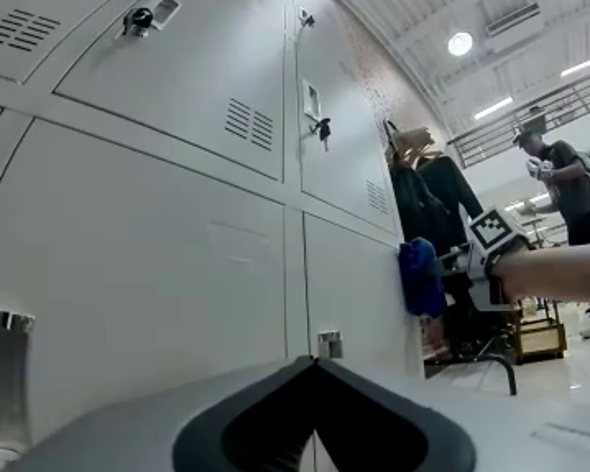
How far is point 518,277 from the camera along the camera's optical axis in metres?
0.277

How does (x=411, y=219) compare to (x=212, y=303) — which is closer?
(x=212, y=303)

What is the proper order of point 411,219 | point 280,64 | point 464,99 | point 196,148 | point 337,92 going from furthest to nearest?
point 464,99, point 411,219, point 337,92, point 280,64, point 196,148

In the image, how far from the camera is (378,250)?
412 millimetres

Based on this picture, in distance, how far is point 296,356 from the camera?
0.775 feet

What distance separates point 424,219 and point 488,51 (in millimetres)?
5275

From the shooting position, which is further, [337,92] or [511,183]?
[511,183]

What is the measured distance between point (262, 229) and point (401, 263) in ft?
0.998

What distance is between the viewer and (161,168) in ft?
0.684

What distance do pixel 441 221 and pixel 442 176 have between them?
1.782 ft

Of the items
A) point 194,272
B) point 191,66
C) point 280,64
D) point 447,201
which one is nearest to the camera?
point 194,272

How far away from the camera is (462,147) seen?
14.792 feet

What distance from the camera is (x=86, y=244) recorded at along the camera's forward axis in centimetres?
15.1

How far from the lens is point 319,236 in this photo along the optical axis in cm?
32.0

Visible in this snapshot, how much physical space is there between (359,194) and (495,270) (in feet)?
0.845

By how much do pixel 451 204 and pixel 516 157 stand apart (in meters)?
4.317

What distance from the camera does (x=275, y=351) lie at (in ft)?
0.729

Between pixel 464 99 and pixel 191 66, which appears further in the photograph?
pixel 464 99

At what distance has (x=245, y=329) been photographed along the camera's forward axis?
0.212 m

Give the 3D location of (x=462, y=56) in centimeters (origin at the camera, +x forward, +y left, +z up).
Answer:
(357.7, -316.7, 350.9)

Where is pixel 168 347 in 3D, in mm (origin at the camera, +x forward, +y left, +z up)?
(166, 95, -83)

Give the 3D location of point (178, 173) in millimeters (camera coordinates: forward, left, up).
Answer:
(218, 109, 58)

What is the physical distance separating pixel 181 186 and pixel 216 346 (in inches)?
5.64
